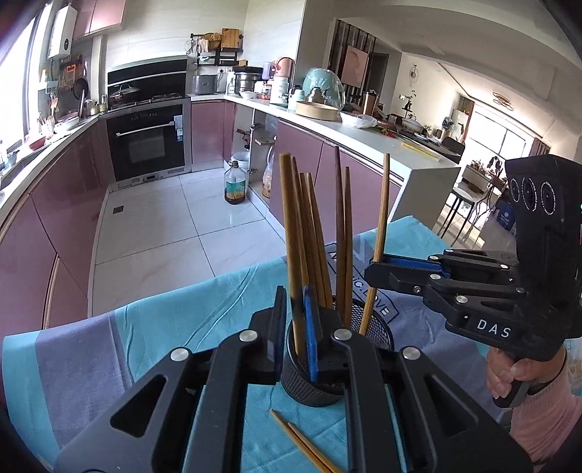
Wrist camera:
<question>The spot at pixel x=174, y=233 vs the spot at pixel x=413, y=408, which is nearer the lens? Answer in JSON.</question>
<answer>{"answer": "spot at pixel x=413, y=408"}</answer>
<question>The spot at pixel x=242, y=320 vs the spot at pixel x=362, y=210, which is nearer the lens? Answer in JSON.</question>
<answer>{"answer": "spot at pixel x=242, y=320"}</answer>
<question>The spot at pixel x=338, y=403 vs the spot at pixel x=190, y=342, which is nearer the lens? Answer in JSON.</question>
<answer>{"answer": "spot at pixel x=338, y=403"}</answer>
<question>Tell me the distance from the camera to the spot at pixel x=182, y=255. In cm, please. Answer in JSON.</question>
<answer>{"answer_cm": 118.5}</answer>
<question>Next, the distance between the spot at pixel x=242, y=320 and the spot at pixel x=338, y=403. In cm, please. Answer in JSON.</question>
<answer>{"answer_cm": 14.4}</answer>
